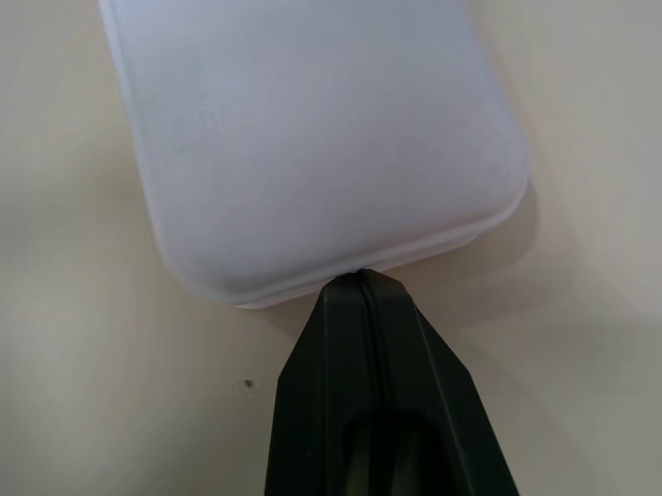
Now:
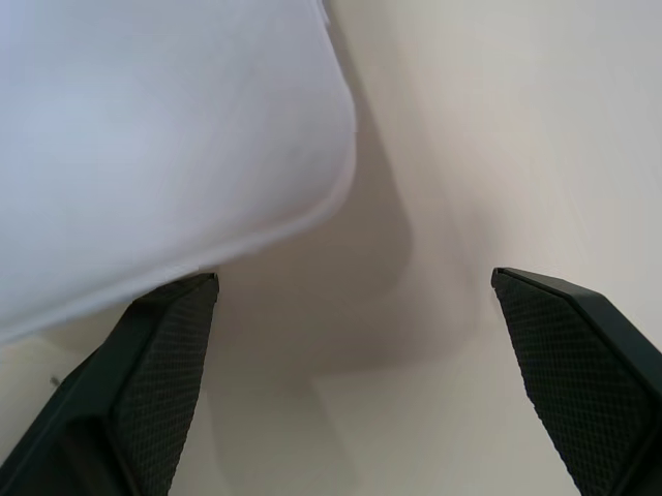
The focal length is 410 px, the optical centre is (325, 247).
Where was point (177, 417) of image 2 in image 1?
on the gripper
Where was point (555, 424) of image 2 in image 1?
on the gripper
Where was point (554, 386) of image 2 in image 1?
on the gripper
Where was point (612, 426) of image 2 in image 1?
on the gripper
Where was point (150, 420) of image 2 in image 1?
on the gripper
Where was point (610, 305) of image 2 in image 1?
on the gripper
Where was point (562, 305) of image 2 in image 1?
on the gripper
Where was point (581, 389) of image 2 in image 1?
on the gripper
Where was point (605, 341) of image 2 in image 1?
on the gripper
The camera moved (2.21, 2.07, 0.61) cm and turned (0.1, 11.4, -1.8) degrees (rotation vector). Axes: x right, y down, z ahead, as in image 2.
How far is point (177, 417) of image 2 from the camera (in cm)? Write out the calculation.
In image 1: it moves with the camera, so can't triangulate
Estimated depth ~ 7.5 cm
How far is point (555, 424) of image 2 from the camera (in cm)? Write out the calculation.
In image 1: it moves with the camera, so can't triangulate
Estimated depth ~ 7.7 cm
